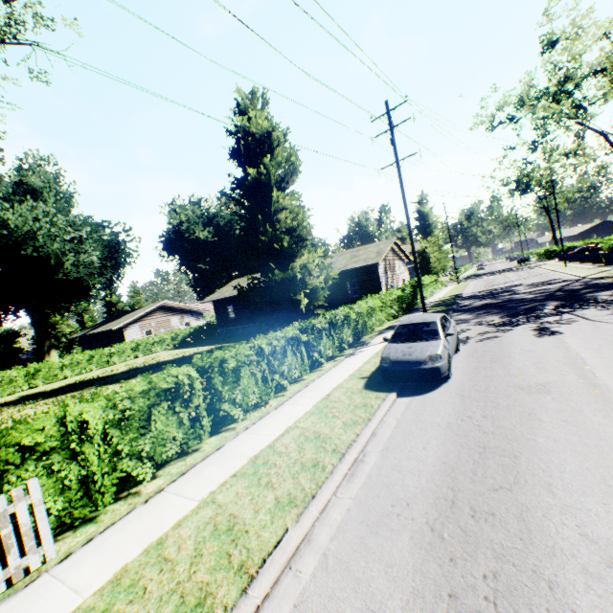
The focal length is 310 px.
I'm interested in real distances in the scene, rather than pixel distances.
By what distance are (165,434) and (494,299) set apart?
23.8 metres

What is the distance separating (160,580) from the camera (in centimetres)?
382

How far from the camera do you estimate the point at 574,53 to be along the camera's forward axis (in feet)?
79.7

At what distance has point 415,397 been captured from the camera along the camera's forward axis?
26.5 feet

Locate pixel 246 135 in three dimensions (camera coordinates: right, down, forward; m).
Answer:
(-4.78, -13.64, 24.45)

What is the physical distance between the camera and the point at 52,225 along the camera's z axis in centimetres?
2711

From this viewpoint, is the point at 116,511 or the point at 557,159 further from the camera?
the point at 557,159

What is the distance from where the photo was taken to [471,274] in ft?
216

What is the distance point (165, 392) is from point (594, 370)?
10288mm

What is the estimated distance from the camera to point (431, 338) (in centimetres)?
938

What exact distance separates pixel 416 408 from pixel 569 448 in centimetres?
298

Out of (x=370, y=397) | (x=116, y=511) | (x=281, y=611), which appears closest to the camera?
(x=281, y=611)

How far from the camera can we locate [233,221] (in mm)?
51156

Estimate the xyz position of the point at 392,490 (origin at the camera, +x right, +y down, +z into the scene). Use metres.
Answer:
(1.33, 2.86, 4.75)

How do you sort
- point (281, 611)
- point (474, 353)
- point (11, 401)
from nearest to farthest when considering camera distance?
point (281, 611)
point (474, 353)
point (11, 401)

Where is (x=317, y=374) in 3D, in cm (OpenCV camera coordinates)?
(44, 269, 1222)

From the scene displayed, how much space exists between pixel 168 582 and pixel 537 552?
4302 millimetres

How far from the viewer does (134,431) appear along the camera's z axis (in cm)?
641

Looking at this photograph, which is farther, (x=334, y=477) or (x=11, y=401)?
(x=11, y=401)

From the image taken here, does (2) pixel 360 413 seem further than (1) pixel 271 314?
No

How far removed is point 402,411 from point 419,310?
18.2 metres

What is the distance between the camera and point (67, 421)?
5453 mm

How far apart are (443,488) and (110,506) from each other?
19.8 ft
